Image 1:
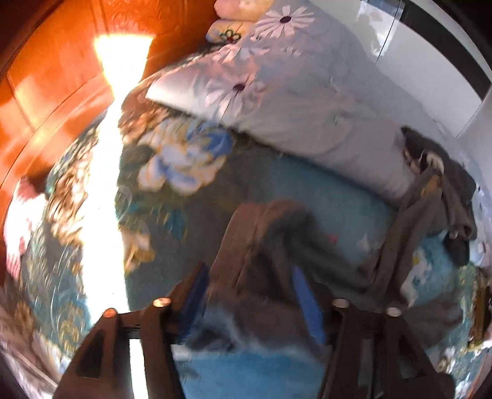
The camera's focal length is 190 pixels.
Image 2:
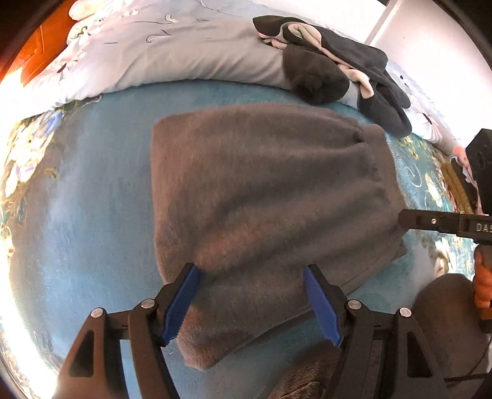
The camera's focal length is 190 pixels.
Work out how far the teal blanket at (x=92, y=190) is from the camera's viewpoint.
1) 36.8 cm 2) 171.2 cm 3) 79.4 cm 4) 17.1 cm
4)
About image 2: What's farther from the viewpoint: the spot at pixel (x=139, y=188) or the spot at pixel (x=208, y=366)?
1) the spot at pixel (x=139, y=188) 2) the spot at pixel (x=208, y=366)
1)
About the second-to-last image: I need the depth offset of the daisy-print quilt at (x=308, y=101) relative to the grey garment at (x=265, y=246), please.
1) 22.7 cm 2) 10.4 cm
2)
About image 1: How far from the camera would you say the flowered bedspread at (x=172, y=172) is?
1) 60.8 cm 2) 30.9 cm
2)
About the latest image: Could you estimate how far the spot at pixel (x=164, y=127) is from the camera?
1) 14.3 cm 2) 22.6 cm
1)
